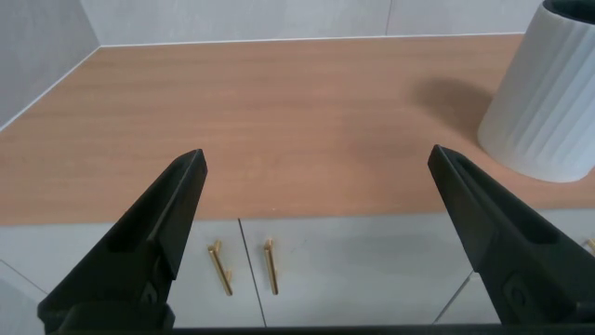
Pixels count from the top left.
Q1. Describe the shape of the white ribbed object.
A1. roughly cylindrical

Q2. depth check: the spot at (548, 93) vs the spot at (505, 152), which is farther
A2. Between the spot at (548, 93) and the spot at (505, 152), the greater distance from the camera belongs to the spot at (505, 152).

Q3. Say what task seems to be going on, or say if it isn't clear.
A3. unclear; gripper is open and empty

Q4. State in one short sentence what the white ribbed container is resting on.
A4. The white ribbed container is on the brown wooden countertop.

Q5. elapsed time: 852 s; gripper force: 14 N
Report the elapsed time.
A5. 852 s

